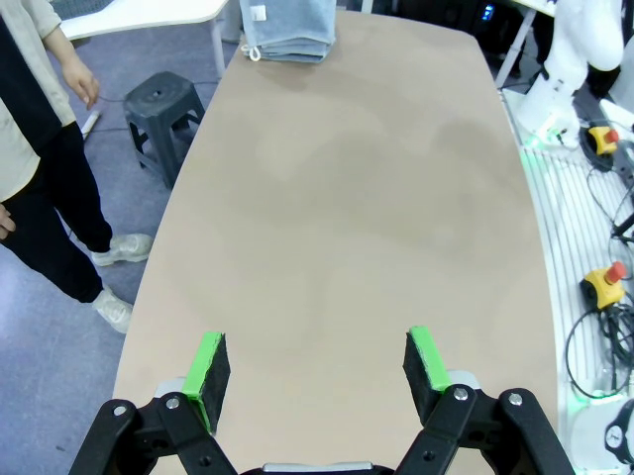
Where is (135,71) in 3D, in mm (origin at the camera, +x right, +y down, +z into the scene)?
(-1229, -1187, 2038)

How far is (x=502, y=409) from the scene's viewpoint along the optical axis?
85 millimetres

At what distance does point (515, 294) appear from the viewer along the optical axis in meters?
0.466

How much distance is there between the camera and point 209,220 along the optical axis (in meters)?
0.502

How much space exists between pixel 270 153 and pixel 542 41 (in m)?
2.247

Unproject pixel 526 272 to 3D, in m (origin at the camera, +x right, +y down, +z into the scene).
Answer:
(0.323, 0.042, 0.484)

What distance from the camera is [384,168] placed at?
0.558m

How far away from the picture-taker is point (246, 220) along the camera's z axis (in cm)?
50.3

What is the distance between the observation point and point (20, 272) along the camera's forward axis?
1.326m

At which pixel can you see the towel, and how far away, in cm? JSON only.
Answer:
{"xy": [286, 31], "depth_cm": 63.2}

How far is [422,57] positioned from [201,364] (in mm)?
825

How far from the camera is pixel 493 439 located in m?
0.088

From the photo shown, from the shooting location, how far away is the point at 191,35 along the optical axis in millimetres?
2235

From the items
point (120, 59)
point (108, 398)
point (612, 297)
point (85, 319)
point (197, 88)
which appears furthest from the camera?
point (120, 59)

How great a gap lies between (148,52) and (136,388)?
100.58 inches

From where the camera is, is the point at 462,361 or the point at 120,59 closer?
the point at 462,361

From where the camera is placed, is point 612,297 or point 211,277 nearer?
point 211,277

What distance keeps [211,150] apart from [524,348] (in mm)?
569
